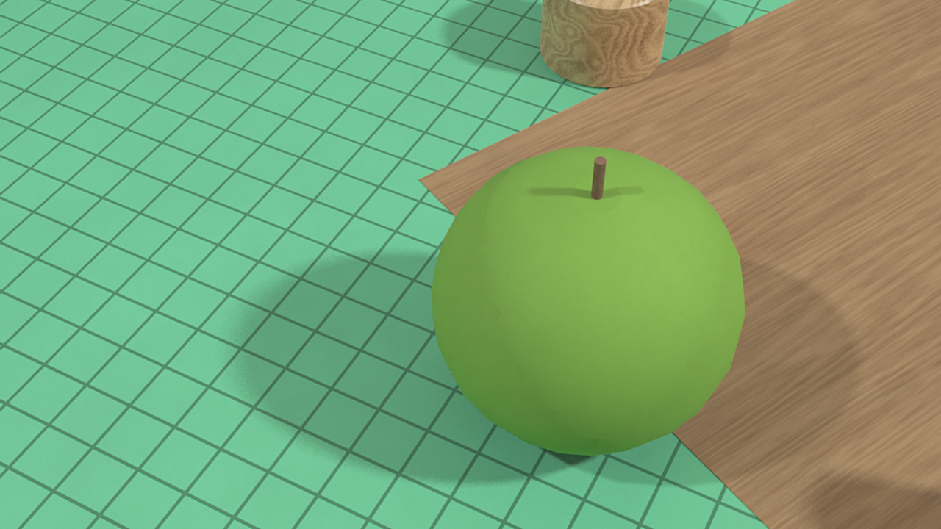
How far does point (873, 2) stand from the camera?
16.25 inches

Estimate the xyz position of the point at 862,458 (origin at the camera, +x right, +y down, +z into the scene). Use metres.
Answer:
(0.096, 0.047, 0.281)

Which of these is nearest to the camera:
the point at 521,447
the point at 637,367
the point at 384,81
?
the point at 637,367

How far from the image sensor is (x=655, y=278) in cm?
23.9

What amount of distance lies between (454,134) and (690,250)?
0.137 metres

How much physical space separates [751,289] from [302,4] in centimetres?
19.6

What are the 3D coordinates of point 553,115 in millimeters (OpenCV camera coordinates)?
(27, -48, 371)

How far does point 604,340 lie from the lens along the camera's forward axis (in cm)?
23.6

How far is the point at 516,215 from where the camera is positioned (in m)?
0.248

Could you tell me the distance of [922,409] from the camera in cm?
29.1

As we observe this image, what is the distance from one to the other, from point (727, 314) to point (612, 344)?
0.030m

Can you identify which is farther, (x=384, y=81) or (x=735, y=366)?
(x=384, y=81)

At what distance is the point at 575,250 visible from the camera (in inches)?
9.42

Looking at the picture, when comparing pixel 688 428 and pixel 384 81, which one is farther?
pixel 384 81

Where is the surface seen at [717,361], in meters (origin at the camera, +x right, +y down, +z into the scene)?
(0.054, 0.021, 0.250)

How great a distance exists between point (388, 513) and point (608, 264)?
83 millimetres

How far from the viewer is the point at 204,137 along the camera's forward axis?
36.4 centimetres

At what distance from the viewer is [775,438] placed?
0.285 m

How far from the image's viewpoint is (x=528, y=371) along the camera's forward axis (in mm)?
242

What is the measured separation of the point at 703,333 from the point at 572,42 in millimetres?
154

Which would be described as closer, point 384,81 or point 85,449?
point 85,449

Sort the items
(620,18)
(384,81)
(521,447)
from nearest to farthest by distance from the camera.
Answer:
(521,447), (620,18), (384,81)
